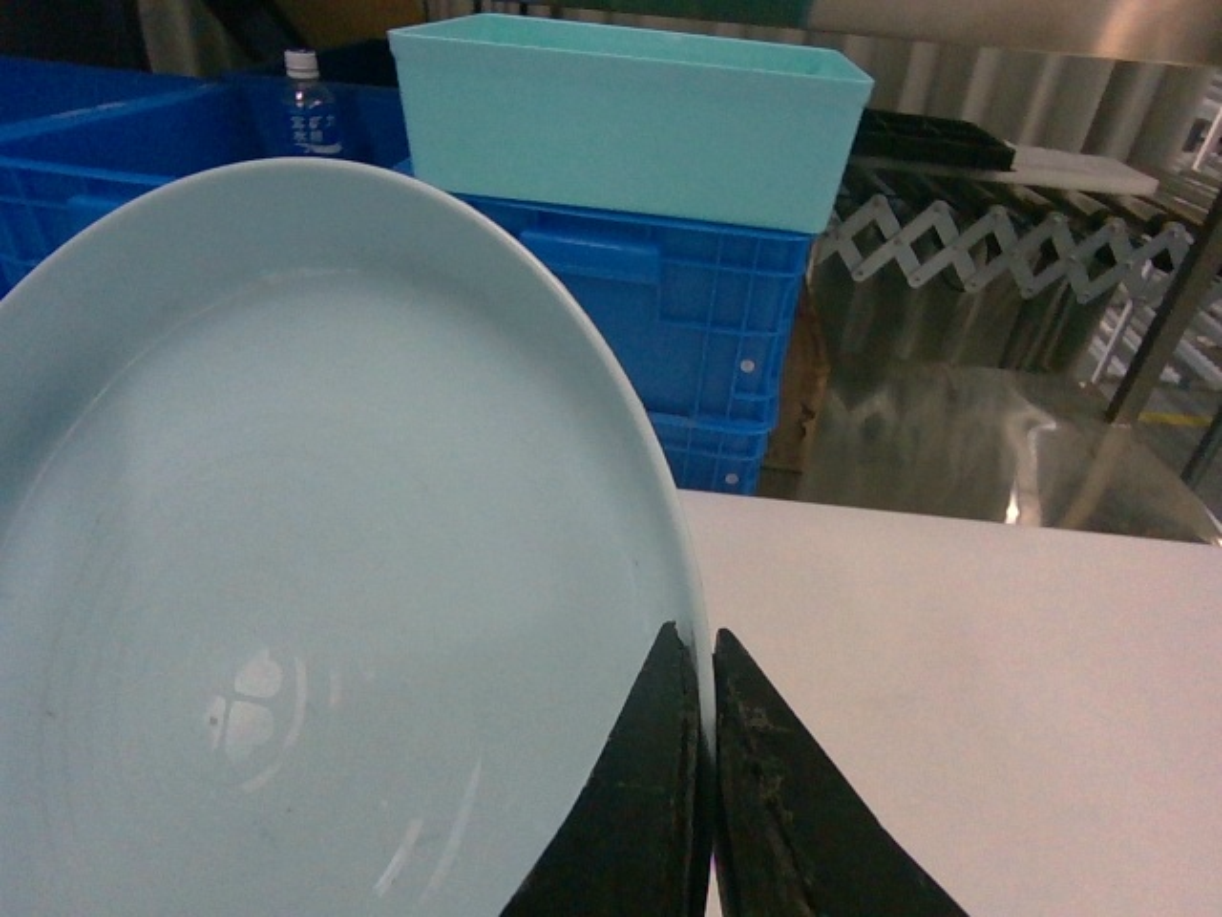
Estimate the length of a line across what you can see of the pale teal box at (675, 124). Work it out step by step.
True size ≈ 30.9 cm
Edge pixels: (400, 94), (850, 144)
Apparent size = √((850 - 400)² + (144 - 94)²) = 453 px
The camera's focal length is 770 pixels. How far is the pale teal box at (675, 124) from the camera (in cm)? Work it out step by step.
Distance from the camera = focal length · true size / apparent size = 770 · 30.9 / 453 = 52.5 cm
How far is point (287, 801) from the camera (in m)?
0.12
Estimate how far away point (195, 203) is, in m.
0.13
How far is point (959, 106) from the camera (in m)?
1.91
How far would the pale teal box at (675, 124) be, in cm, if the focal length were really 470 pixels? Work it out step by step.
Distance from the camera = focal length · true size / apparent size = 470 · 30.9 / 453 = 32.1 cm
